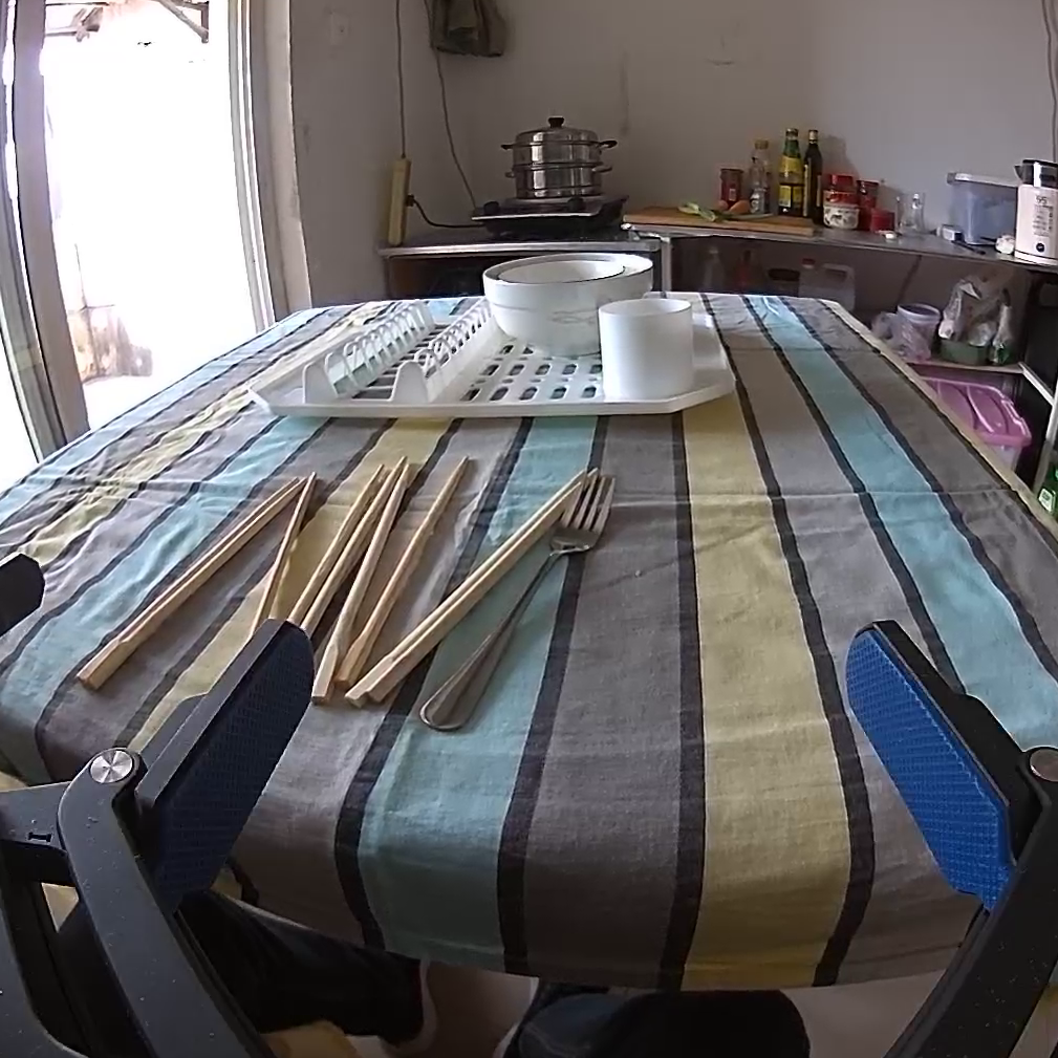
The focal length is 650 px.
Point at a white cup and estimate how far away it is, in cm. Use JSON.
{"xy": [648, 351], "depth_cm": 43.4}
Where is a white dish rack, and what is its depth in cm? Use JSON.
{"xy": [475, 383], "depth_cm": 51.3}
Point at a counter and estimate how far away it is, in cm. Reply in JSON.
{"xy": [790, 236], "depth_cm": 128.8}
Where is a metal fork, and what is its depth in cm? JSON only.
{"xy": [527, 603], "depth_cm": 26.8}
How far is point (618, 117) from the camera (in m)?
1.722
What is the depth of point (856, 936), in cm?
13.8
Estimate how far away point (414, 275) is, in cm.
170.7
